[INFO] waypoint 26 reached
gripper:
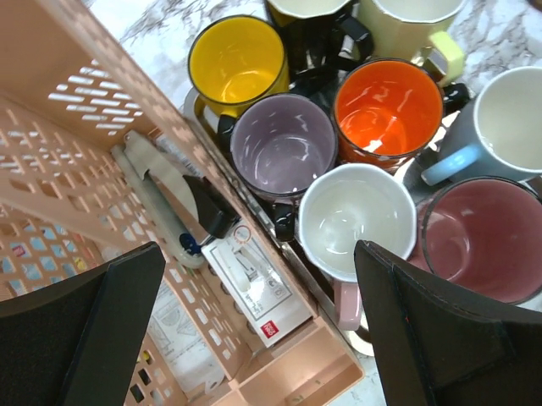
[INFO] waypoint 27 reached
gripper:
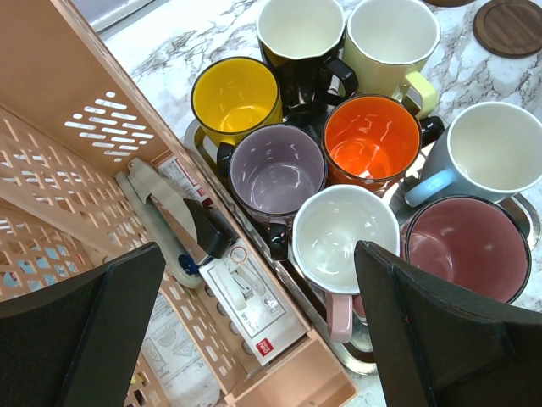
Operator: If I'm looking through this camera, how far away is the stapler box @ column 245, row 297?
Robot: 31.7 centimetres
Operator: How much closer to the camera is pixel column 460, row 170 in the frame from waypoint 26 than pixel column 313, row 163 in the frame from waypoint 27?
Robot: 7.0 centimetres
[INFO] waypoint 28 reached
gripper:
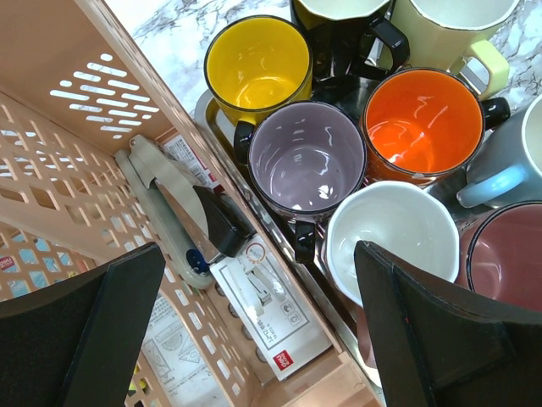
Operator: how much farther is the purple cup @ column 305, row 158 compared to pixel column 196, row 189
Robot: 4.3 centimetres
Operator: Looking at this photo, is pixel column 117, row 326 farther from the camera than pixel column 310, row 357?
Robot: nope
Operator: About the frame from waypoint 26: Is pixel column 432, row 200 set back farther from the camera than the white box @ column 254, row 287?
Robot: nope
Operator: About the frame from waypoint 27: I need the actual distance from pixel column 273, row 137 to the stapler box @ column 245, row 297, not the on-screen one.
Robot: 15.5 centimetres
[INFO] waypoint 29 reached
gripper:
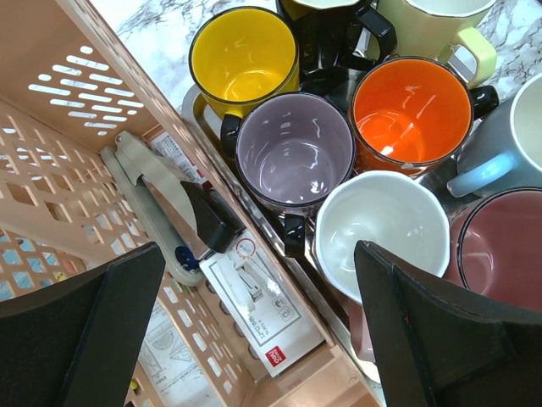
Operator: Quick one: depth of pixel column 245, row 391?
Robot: 25.9 centimetres
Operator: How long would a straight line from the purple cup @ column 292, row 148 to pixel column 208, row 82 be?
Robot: 9.7 centimetres
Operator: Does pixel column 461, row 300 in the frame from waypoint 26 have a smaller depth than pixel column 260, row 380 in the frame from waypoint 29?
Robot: yep
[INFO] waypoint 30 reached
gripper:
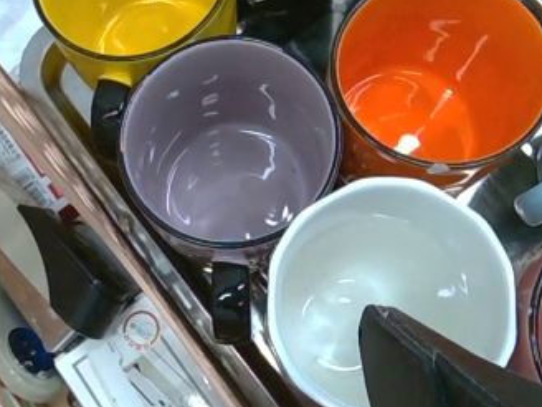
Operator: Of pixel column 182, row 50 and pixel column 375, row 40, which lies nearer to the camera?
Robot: pixel column 182, row 50
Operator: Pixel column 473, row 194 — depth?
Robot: 34.6 centimetres
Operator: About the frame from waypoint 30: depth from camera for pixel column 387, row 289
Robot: 25.8 centimetres
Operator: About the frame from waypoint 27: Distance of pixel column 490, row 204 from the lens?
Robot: 24.2 centimetres
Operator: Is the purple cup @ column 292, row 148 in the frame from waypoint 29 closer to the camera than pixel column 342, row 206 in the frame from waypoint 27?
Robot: nope
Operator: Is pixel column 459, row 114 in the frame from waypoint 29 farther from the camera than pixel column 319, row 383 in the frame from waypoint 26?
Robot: nope
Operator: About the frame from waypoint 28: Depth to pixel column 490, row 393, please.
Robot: 6.2 centimetres
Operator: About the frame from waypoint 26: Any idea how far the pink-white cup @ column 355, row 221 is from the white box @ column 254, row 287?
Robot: 11.0 centimetres
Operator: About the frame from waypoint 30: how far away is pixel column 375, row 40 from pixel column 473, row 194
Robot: 9.7 centimetres
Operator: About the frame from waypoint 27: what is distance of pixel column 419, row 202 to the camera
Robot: 28.6 centimetres
